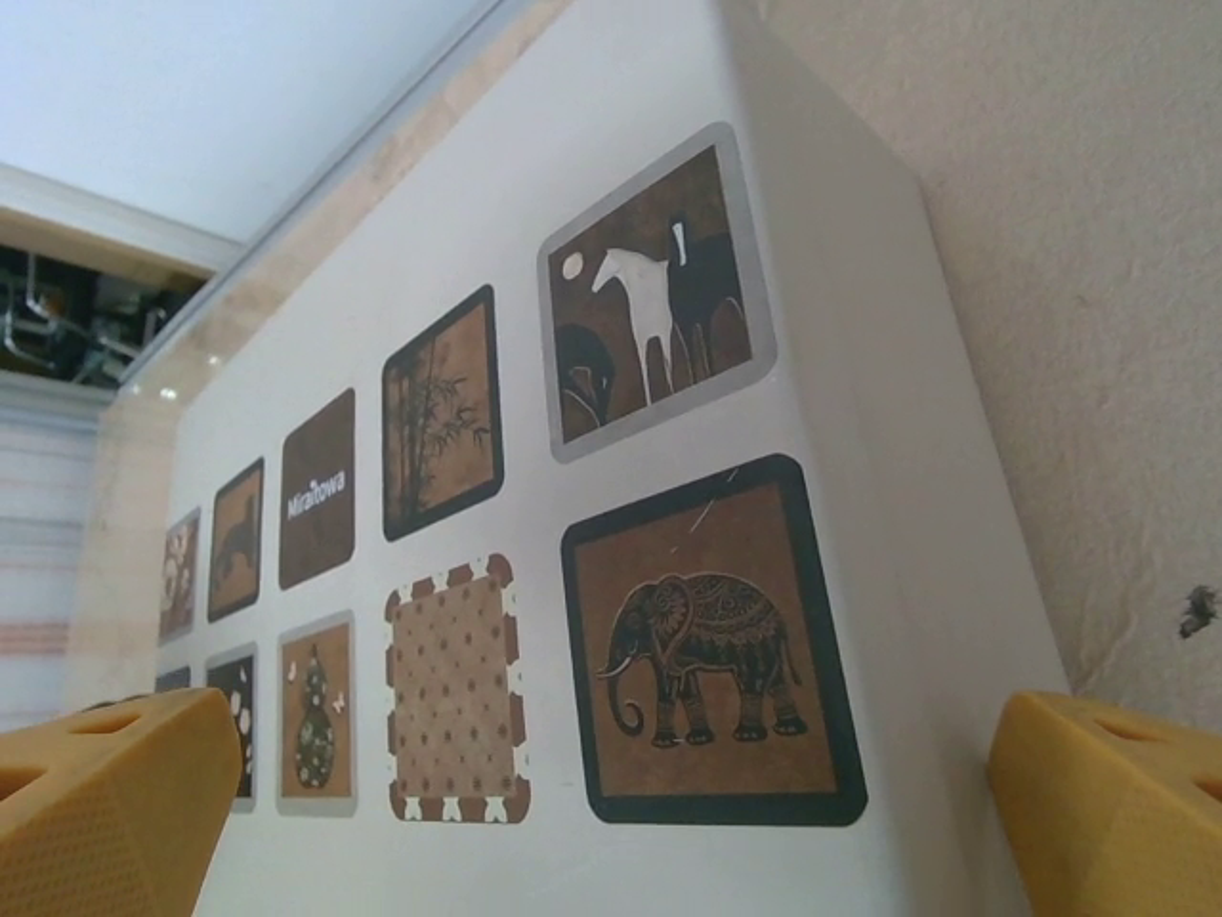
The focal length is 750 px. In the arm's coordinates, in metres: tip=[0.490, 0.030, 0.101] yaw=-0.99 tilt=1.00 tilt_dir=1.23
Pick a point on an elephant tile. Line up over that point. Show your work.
Elephant tile: at (707, 650)
Spot straight below the gripper: (621, 724)
Error right in the picture: about 0.014 m
Error up in the picture: about 0.009 m
Picture right, in the arm's axes = (cos(yaw), sin(yaw)) = (cos(-0.99), sin(-0.99)) = (0.549, -0.836)
Picture up, in the arm's axes = (-sin(yaw), cos(yaw)) = (0.836, 0.549)
Move = error right * picture right + error up * picture up = 0.014 * (0.549, -0.836) + 0.009 * (0.836, 0.549) = (0.015, -0.007) m
Goal = tip + move = (0.490, 0.030) + (0.015, -0.007) = (0.505, 0.023) m
Distance to move = sqrt(0.015^2 + (-0.007)^2) = 0.017 m
Lined up before moving (within 0.02 m)? 0.017 < 0.02, so yes
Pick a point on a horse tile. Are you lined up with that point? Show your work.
Horse tile: at (659, 297)
Spot straight below the gripper: (621, 724)
Error right in the picture: about 0.010 m
Error up in the picture: about 0.055 m
Picture right, in the arm's axes = (cos(yaw), sin(yaw)) = (cos(-0.99), sin(-0.99)) = (0.549, -0.836)
Picture up, in the arm's axes = (-sin(yaw), cos(yaw)) = (0.836, 0.549)
Move = error right * picture right + error up * picture up = 0.010 * (0.549, -0.836) + 0.055 * (0.836, 0.549) = (0.051, 0.022) m
Goal = tip + move = (0.490, 0.030) + (0.051, 0.022) = (0.541, 0.052) m
Distance to move = sqrt(0.051^2 + 0.022^2) = 0.056 m
Lined up (within 0.02 m)? 0.056 >= 0.02, so no
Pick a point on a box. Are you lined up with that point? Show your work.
Box: at (841, 249)
Spot straight below the gripper: (621, 724)
Error right in the picture: about 0.025 m
Error up in the picture: about 0.066 m
Picture right, in the arm's axes = (cos(yaw), sin(yaw)) = (cos(-0.99), sin(-0.99)) = (0.549, -0.836)
Picture up, in the arm's axes = (-sin(yaw), cos(yaw)) = (0.836, 0.549)
Move = error right * picture right + error up * picture up = 0.025 * (0.549, -0.836) + 0.066 * (0.836, 0.549) = (0.069, 0.015) m
Goal = tip + move = (0.490, 0.030) + (0.069, 0.015) = (0.559, 0.045) m
Distance to move = sqrt(0.069^2 + 0.015^2) = 0.071 m
Lined up (within 0.02 m)? 0.071 >= 0.02, so no
